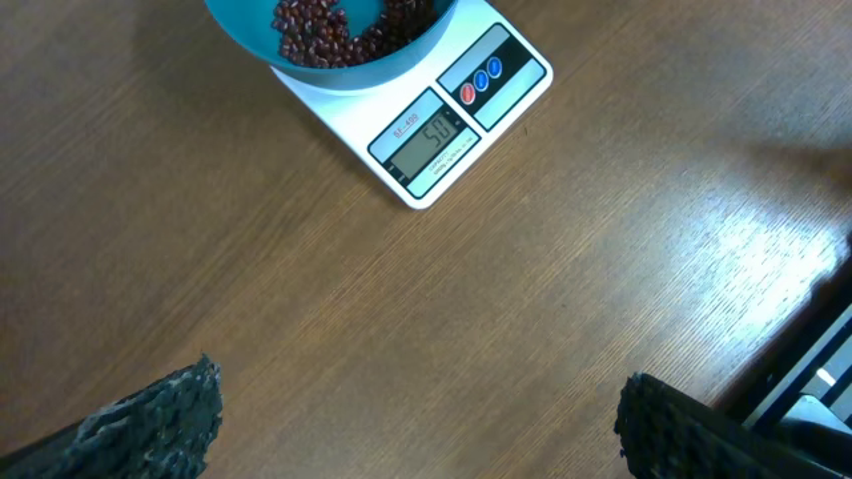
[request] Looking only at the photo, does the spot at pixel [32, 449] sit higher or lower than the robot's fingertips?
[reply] The spot at pixel [32, 449] is lower in the photo.
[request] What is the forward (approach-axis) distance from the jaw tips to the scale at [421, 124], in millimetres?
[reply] About 257 millimetres, forward only.
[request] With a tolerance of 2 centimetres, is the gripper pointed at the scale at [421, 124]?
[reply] yes
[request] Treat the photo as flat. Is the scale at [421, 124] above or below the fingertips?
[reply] In the photo, the scale at [421, 124] is above the fingertips.
